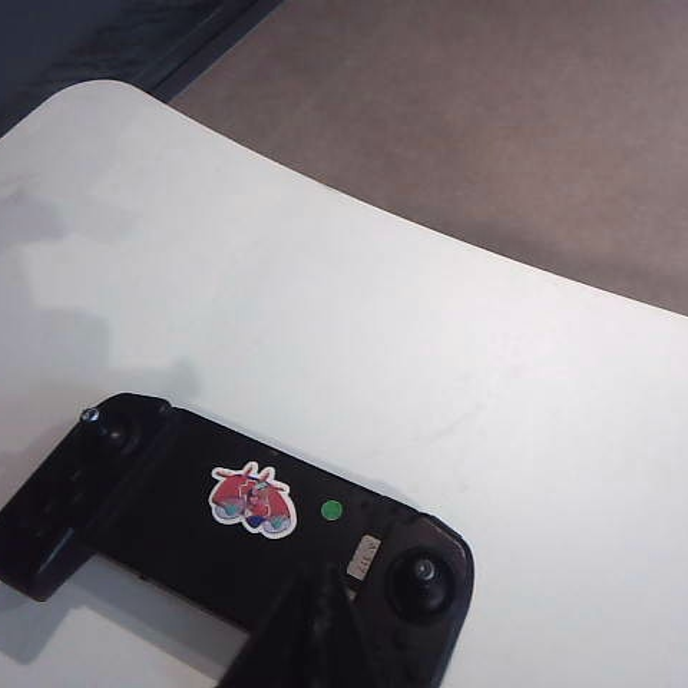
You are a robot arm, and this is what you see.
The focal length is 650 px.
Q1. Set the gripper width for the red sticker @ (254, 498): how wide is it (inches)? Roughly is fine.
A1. 1

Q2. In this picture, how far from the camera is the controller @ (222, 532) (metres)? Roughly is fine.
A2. 0.31

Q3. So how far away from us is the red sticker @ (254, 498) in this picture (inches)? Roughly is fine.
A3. 12

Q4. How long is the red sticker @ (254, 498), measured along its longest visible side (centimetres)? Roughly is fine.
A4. 4

